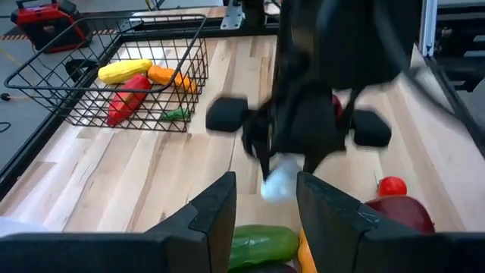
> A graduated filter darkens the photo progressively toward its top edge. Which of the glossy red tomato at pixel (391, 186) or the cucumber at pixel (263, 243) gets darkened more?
The glossy red tomato
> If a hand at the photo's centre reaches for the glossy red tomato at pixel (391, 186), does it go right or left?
Right
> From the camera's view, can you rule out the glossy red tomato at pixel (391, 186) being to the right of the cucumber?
No
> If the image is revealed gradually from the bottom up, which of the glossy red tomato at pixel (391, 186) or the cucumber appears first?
The cucumber
